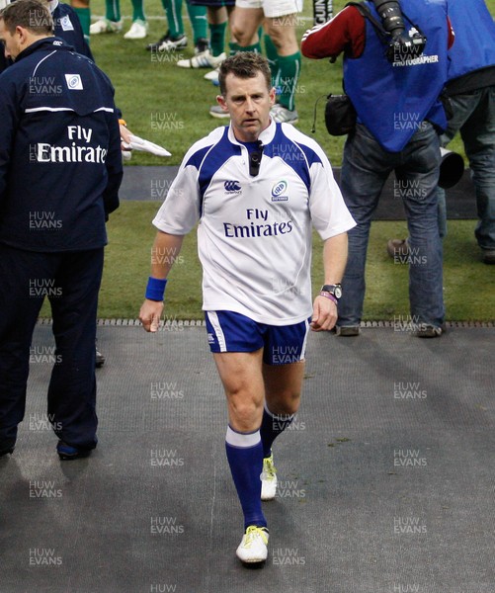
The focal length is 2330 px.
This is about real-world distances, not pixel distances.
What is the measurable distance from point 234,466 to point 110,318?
5583mm

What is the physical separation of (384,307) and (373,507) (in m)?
5.10

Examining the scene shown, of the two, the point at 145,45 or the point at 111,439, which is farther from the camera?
the point at 145,45

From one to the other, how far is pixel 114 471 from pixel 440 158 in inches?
158

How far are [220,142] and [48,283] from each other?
162cm

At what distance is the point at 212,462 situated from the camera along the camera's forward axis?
11883 millimetres

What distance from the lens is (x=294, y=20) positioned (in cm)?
2181

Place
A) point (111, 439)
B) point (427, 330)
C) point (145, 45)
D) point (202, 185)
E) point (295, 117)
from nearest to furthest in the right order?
point (202, 185) < point (111, 439) < point (427, 330) < point (295, 117) < point (145, 45)

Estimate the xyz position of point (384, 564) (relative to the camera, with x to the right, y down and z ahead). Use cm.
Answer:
(59, 115, 1000)

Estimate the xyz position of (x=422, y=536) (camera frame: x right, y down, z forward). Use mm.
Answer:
(785, 1076, 10469)

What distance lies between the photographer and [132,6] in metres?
30.6

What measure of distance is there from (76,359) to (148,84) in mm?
14946

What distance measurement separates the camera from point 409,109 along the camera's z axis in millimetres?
14117

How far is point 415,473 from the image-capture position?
38.2ft

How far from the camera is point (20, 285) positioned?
36.5 feet

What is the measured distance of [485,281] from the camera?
1686 cm

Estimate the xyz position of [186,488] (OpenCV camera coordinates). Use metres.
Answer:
(-0.30, 0.94, 11.37)

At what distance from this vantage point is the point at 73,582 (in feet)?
32.1

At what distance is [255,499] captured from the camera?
1023 centimetres

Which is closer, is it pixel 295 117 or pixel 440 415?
pixel 440 415

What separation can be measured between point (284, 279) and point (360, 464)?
2.02m

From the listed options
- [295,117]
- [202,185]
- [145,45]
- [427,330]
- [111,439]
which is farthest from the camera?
[145,45]
